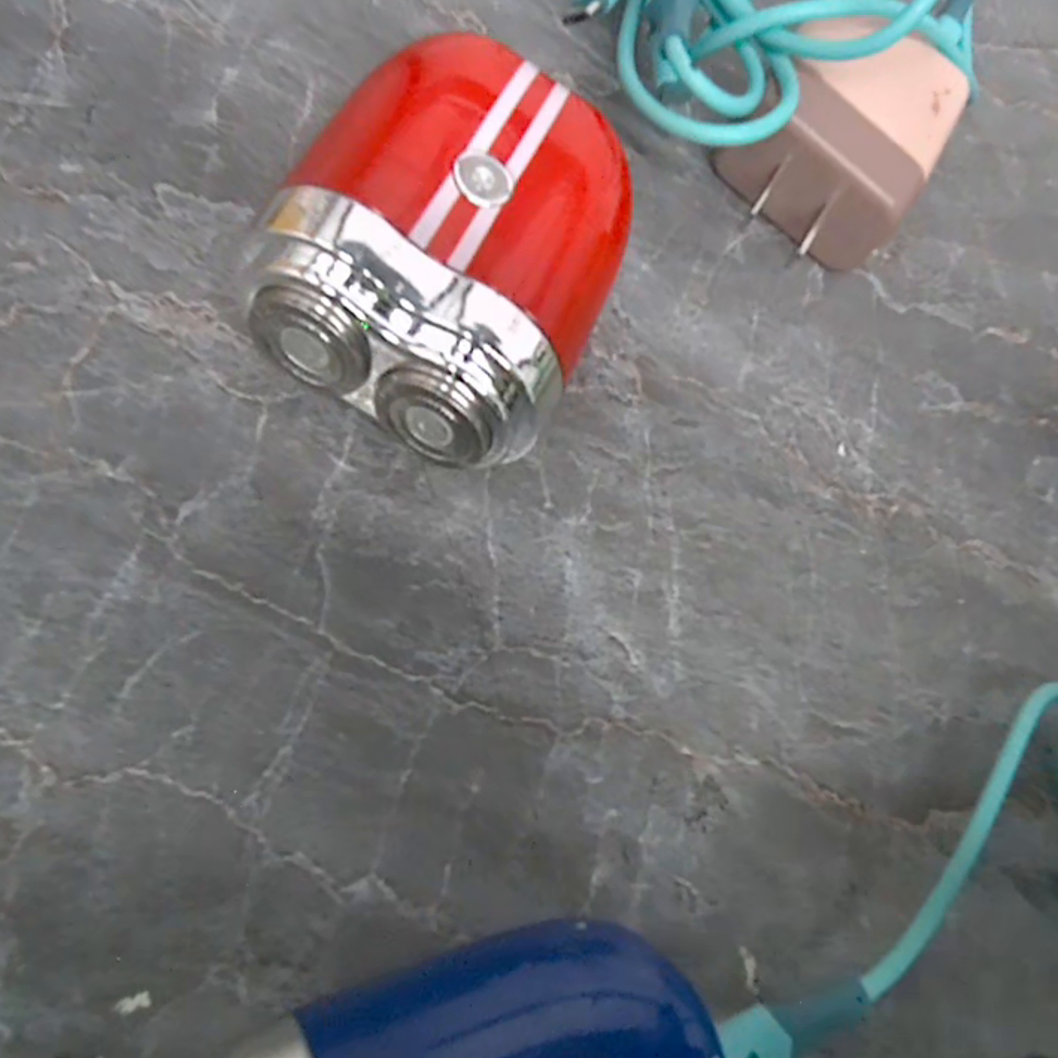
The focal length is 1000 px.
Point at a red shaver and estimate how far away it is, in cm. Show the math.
Location: (448, 224)
Edges: (352, 403), (552, 79)
Apparent size = √((552 − 352)² + (403 − 79)²) = 381 px
Real size ≈ 6.6 cm
Depth = focal length × real size / apparent size = 1000 × 6.6 / 381 = 17.3 cm
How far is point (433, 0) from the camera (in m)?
0.219
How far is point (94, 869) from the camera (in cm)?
14.3
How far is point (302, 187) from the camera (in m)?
0.156
